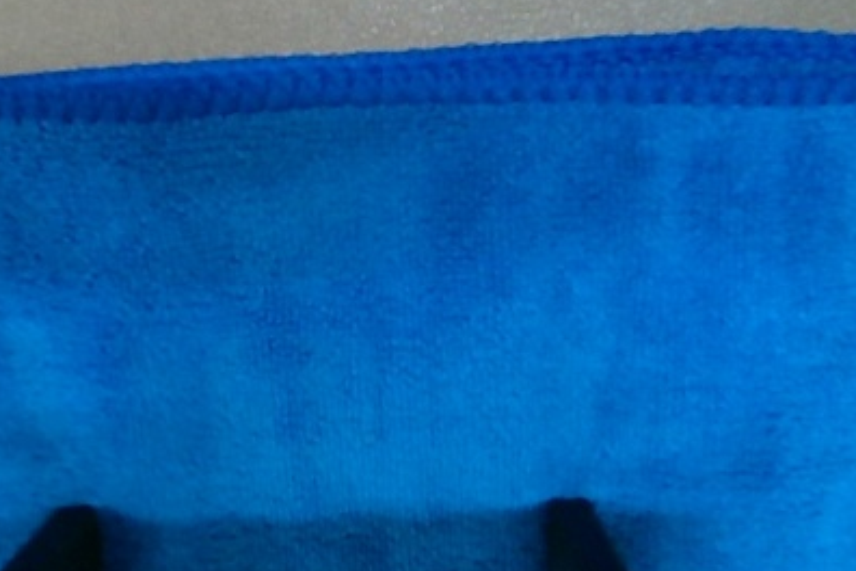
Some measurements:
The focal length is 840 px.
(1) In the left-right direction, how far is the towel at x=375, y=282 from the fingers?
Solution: 1.0 centimetres to the right
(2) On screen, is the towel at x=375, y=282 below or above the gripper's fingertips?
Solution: above
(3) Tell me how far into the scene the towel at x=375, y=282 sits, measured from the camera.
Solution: 13.5 centimetres
